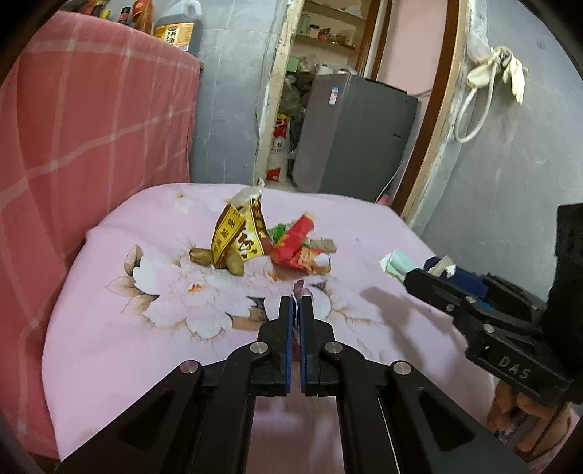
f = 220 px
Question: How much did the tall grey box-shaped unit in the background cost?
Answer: I can't tell its price from the photo.

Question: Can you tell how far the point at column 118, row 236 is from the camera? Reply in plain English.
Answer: That's 17.7 centimeters.

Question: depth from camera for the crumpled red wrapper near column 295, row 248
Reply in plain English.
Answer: It's 18.7 centimeters away.

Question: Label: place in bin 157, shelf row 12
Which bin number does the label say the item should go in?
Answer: The label says it should go in bin 157.

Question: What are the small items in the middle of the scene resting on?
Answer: They are resting on a table covered with a pale pink cloth that has a flower print.

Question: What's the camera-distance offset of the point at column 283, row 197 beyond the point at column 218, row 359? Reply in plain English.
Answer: 20.7 centimeters more distance.

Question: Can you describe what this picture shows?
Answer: A black gripper reaches over a table with a pink floral cloth holding a small group of colourful items, with a red cloth on the left, a grey box-shaped unit and shelves behind, and a black device near a hand on the right.

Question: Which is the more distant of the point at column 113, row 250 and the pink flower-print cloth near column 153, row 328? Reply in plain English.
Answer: The point at column 113, row 250 is the farther one.

